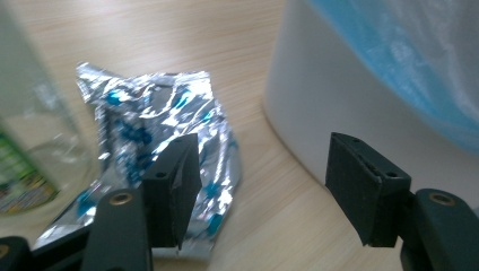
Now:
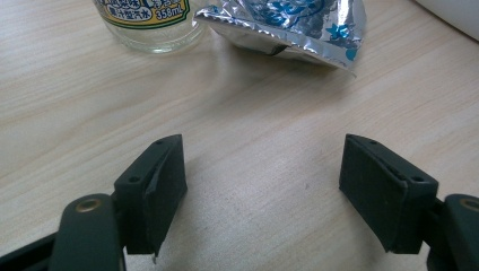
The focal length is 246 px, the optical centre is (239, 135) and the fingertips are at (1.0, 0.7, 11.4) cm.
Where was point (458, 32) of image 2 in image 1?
[313, 179]
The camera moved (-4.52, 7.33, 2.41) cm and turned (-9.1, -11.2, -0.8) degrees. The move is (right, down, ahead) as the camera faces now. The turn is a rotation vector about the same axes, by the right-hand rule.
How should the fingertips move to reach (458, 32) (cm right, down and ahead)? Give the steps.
In image 1: (313, 179)
Lens distortion: small
Corrected for the turn = (313, 179) rotated by (9.1, 11.2, 0.8) degrees = (367, 143)
Disparity in y = 143 − 32 = 111 px
Pixels from centre = 143 − 135 = 8 px
Depth = (focal length × move down − pixels from centre × move ahead) ÷ disparity = (246 × 7.33 − 8 × 2.41) ÷ 111 = (1803.18 − 19.28) ÷ 111 = 1783.9 ÷ 111 = 16.1 cm
Right of the camera = (x − centre x) × depth ÷ focal length = (458 − 239) × 16.1 ÷ 246 = 14.3 cm
Down from the camera = (y − centre y) × depth ÷ focal length = (32 − 135) × 16.1 ÷ 246 = -6.7 cm
From the fingertips = (right, down, depth) − fingertips = (14.3, -6.7, 16.1) − (1.0, 0.7, 11.4) = (13.3, -7.4, 4.7) cm
Between the fingers? no
